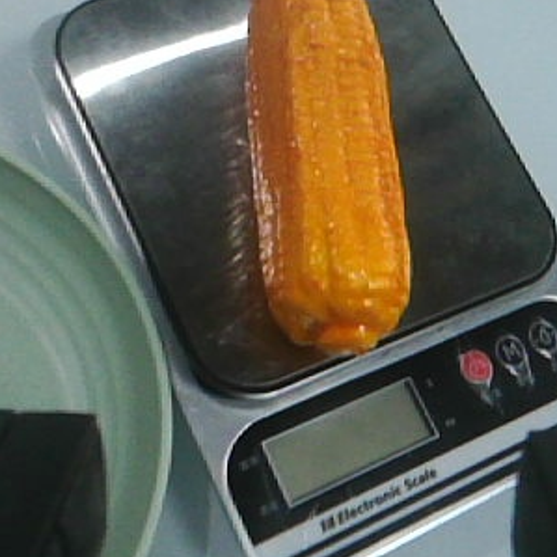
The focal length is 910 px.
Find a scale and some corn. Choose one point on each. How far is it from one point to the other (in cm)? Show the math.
Scale: pixel (338, 459), depth ≈ 27.7 cm
Corn: pixel (334, 254), depth ≈ 24.4 cm
Offset in the image plane ≈ 6.2 cm
Depth offset = 27.7 − 24.4 = 3.3 cm
Distance = √(offset in the image plane² + depth offset²) = √(6.2² + 3.3²) = 7.0 cm
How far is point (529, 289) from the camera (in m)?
0.319
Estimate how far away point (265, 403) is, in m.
0.277
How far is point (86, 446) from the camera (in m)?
0.103
